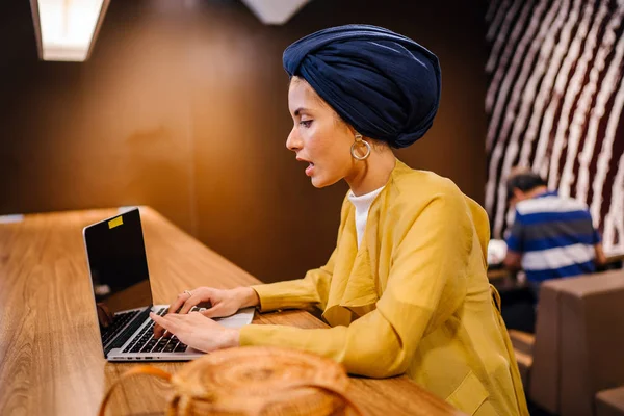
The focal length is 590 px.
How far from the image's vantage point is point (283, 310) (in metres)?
1.42

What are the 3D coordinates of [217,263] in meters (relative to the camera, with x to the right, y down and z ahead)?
(-0.32, 0.19, 2.05)

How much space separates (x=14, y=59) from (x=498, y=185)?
367 centimetres

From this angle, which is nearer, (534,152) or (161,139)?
(161,139)

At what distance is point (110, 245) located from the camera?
4.04 ft

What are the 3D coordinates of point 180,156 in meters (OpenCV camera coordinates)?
(-0.88, -0.35, 3.98)

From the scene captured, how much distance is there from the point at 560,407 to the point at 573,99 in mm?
2417

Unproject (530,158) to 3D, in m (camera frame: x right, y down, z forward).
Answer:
(1.72, -0.39, 4.66)

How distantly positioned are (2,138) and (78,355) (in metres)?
2.86

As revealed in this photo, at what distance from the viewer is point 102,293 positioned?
1.16 m

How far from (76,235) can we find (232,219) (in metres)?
1.53

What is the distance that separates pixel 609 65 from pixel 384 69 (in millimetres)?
3558

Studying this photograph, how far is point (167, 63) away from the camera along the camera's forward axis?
389 cm

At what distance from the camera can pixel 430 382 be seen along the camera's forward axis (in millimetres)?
1105

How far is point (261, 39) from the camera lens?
4.11 meters

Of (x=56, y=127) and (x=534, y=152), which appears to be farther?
(x=534, y=152)

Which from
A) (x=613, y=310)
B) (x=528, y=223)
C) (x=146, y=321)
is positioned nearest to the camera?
(x=146, y=321)

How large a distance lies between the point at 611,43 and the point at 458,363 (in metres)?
3.64

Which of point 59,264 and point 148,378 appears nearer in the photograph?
point 148,378

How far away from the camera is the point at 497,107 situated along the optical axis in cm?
487

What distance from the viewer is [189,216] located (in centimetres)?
407

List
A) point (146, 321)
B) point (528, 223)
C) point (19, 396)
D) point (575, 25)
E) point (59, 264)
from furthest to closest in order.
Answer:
1. point (575, 25)
2. point (528, 223)
3. point (59, 264)
4. point (146, 321)
5. point (19, 396)

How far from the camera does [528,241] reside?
139 inches
